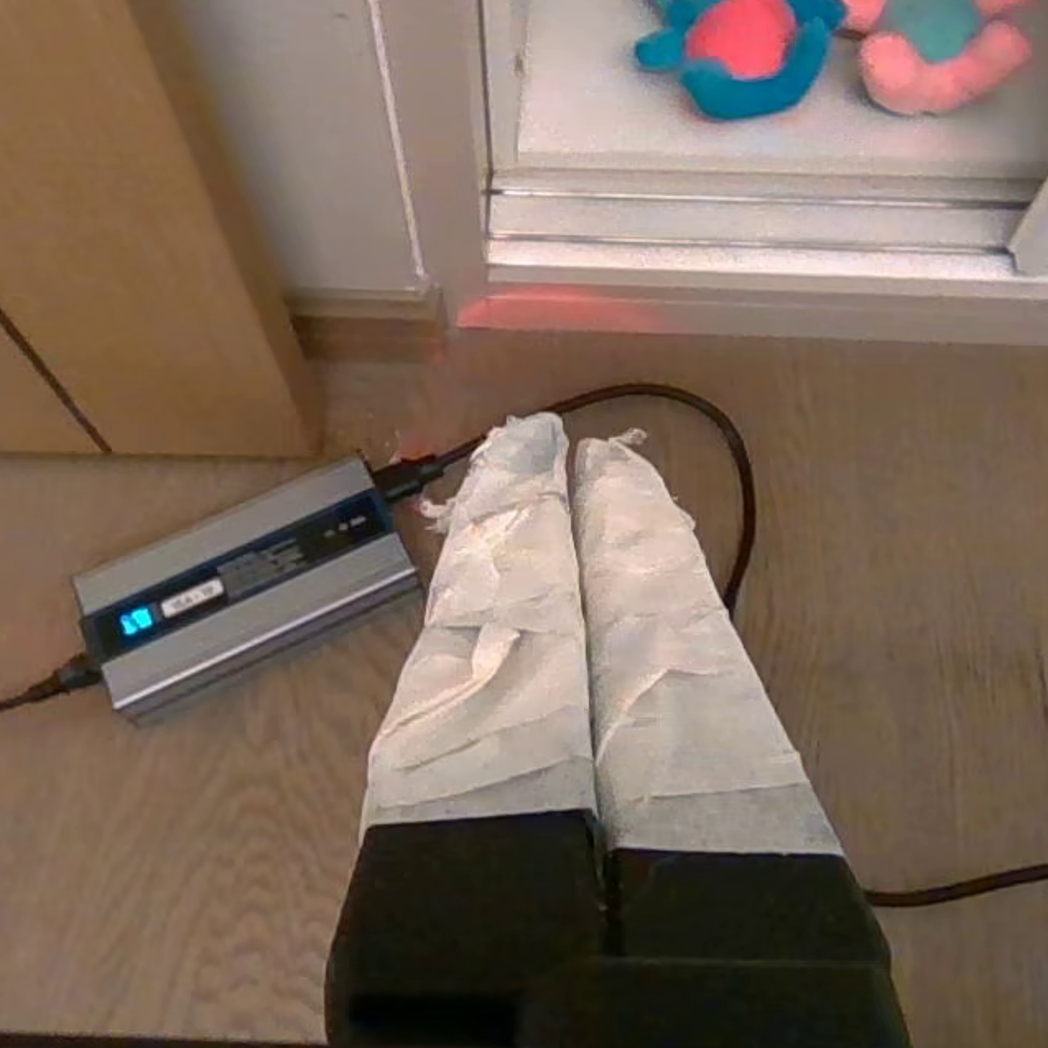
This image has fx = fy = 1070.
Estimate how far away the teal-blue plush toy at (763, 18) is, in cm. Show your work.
Real size ≈ 13.9 cm
Endpoints: (658, 7), (838, 27)
Size in pixels = √((838 - 658)² + (27 - 7)²) = 181 px
Distance = focal length · real size / size in pixels = 1070 · 13.9 / 181 = 82.2 cm
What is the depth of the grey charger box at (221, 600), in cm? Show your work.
Real size ≈ 22.3 cm
Endpoints: (94, 657), (392, 525)
Size in pixels = √((392 - 94)² + (657 - 525)²) = 326 px
Distance = focal length · real size / size in pixels = 1070 · 22.3 / 326 = 73.2 cm
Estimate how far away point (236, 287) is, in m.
0.62
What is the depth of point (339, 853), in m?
0.72
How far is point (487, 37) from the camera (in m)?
0.75
